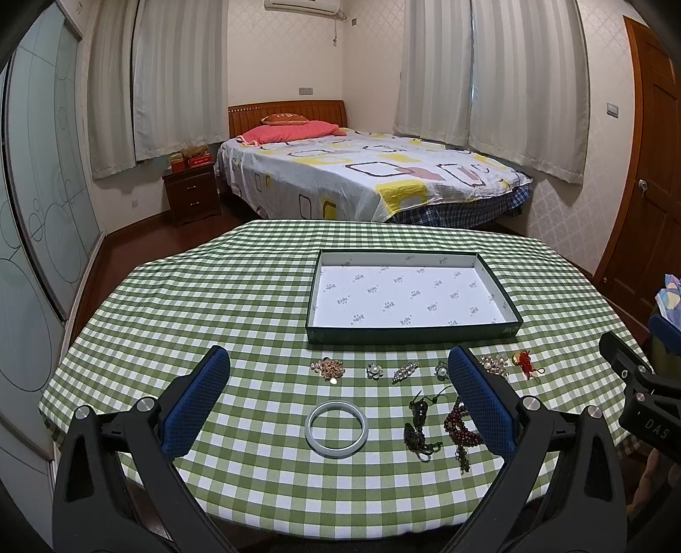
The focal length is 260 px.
> How far away from the viewer does the round table at pixel [211, 298] sit?
17.3 inches
> How far does the camera sit from the shallow dark green box at pixel [412, 334]?
13.5 inches
> which one closer to camera, the gold brooch at pixel [327, 367] or the nightstand at pixel [191, 193]?
the gold brooch
> The bed at pixel [360, 177]: less than 59 inches from camera?
yes
> The surface at [532, 264] vs the surface at [409, 382], which is nearer the lens?
the surface at [409, 382]
> In this picture, how far from the camera is the surface at [265, 74]?
79.8 inches
> what depth is the surface at [154, 460] at
1.7 inches
